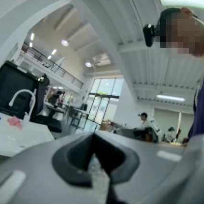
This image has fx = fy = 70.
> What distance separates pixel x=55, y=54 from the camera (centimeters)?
About 451.3 centimeters
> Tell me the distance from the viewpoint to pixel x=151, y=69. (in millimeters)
About 1945 millimeters
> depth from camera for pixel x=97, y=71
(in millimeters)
About 6545 millimeters
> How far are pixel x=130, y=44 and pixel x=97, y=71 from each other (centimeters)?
About 554.9 centimeters
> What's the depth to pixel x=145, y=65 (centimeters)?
About 190.1 centimeters
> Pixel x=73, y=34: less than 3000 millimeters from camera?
No
